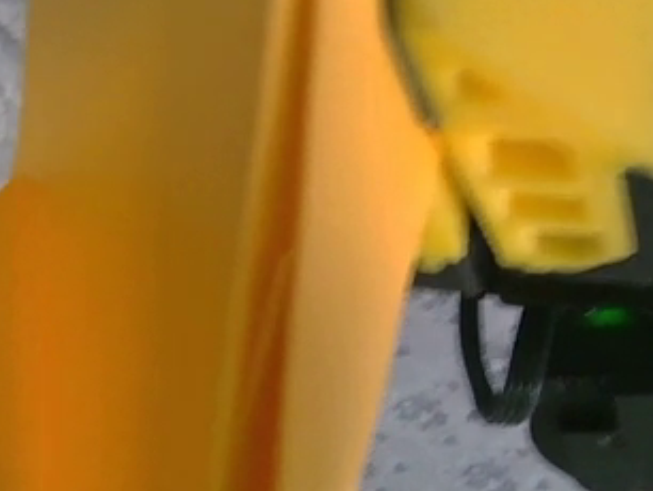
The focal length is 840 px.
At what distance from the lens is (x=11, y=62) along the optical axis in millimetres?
304

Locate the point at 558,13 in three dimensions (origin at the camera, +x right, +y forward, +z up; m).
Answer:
(0.023, 0.083, 0.023)

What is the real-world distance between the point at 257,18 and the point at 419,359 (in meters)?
0.689

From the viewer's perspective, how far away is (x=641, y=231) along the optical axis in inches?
4.19

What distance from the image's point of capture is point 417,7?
0.079 metres

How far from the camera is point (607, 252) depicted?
0.113 meters

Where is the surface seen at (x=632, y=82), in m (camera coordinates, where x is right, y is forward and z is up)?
(0.030, 0.085, 0.016)

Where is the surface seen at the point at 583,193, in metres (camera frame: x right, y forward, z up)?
(0.030, 0.100, 0.006)

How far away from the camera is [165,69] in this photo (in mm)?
69

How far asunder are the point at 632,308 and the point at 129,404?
0.103m

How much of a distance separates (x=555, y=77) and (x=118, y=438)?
53mm

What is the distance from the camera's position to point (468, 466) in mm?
745

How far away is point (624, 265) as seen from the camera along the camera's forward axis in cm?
11.6

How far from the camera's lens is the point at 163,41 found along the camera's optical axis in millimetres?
69

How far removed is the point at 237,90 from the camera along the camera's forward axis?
0.221 ft
